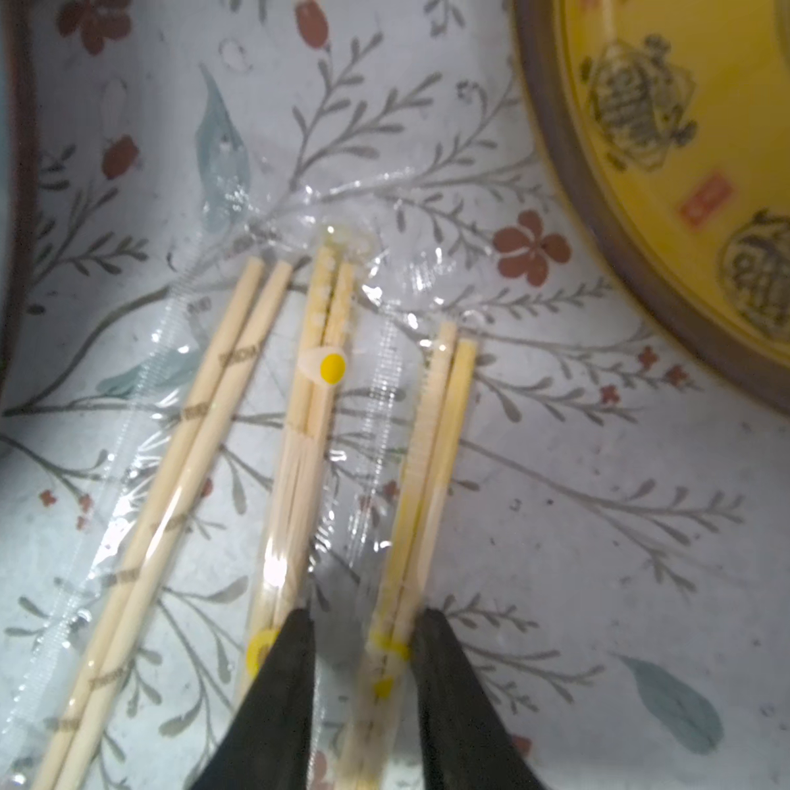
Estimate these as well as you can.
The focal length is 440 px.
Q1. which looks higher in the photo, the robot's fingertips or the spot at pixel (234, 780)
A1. The robot's fingertips

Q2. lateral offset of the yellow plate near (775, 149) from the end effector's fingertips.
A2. Right: 7.5 centimeters

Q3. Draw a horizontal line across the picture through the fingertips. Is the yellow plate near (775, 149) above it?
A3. Yes

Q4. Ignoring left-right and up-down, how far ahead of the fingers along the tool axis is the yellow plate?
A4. Roughly 2.9 centimeters

